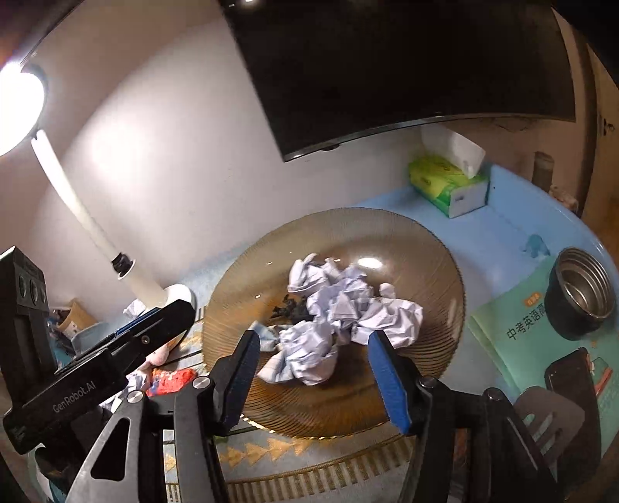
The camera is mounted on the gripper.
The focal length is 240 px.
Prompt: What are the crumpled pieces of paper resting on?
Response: The crumpled pieces of paper are on a round, brown translucent plate.

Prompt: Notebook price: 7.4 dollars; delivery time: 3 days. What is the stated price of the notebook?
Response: 7.4 dollars

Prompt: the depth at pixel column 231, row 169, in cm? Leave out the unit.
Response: 34.8

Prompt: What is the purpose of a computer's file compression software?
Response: File compression software reduces the size of files so that they take up less storage space and can be transferred more quickly.

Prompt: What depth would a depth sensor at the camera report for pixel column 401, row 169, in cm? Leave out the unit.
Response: 42.2

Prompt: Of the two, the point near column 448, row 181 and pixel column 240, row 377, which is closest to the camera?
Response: pixel column 240, row 377

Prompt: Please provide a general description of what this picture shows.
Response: The picture shows a black gripper with two fingers in front of a cluttered table, where crumpled paper lies on a large round plate below a dark screen, with various household items around it.

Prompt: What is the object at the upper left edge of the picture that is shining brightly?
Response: A white desk lamp

